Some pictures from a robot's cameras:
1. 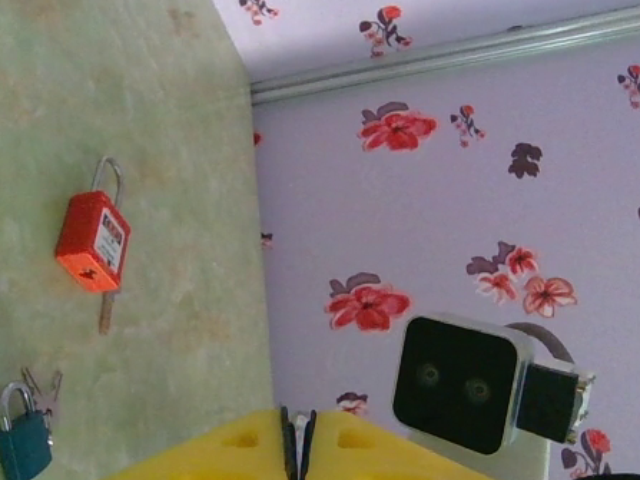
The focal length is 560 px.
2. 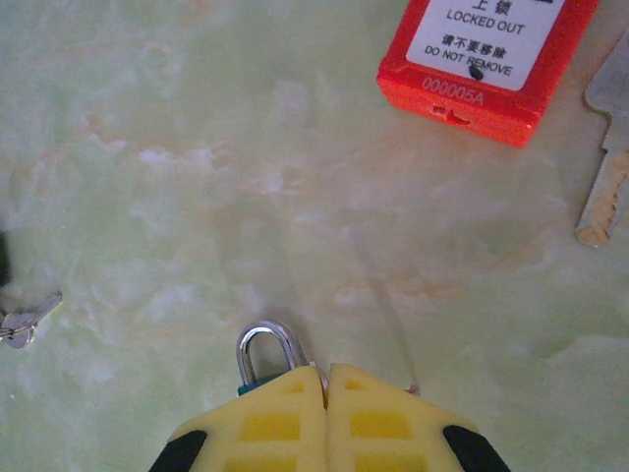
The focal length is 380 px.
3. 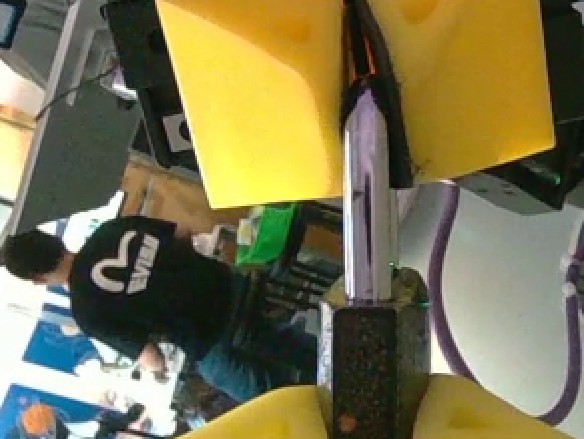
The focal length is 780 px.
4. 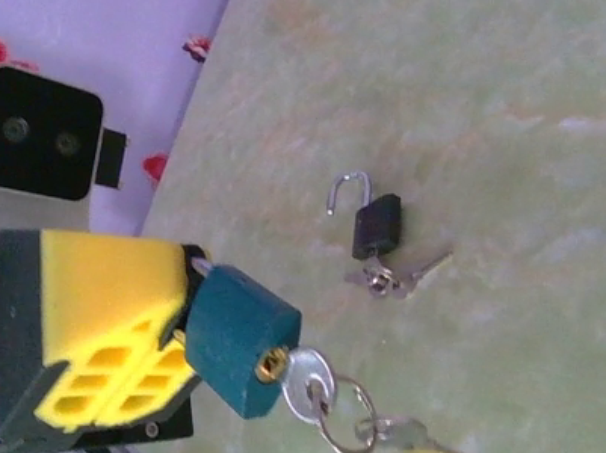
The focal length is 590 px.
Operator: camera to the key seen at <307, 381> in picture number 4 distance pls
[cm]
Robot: 11.2
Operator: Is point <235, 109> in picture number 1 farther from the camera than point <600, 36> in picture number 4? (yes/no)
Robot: Yes
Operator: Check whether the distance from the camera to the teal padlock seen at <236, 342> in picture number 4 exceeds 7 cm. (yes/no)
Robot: Yes
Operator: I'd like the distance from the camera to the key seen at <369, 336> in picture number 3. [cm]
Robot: 7.9
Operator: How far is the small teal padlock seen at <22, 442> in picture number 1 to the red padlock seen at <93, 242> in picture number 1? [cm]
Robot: 10.7
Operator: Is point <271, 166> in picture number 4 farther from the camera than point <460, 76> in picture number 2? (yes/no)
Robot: Yes
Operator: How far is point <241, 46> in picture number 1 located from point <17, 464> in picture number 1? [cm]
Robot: 68.9
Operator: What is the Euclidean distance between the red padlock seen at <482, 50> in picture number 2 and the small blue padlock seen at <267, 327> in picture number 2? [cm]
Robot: 9.5
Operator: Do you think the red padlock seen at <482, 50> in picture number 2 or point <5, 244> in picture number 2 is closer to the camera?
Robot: red padlock seen at <482, 50> in picture number 2
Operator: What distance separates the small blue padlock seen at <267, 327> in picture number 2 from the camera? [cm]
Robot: 12.1
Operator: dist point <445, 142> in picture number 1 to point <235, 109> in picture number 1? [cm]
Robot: 31.8
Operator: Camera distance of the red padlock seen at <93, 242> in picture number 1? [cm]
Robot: 30.2
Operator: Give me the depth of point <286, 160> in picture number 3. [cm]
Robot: 9.7
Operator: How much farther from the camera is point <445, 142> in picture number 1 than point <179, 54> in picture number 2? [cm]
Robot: 70.7
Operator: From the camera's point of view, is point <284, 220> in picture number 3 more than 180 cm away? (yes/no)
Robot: Yes
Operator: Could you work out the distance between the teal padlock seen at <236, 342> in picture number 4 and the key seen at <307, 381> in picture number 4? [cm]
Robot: 1.7
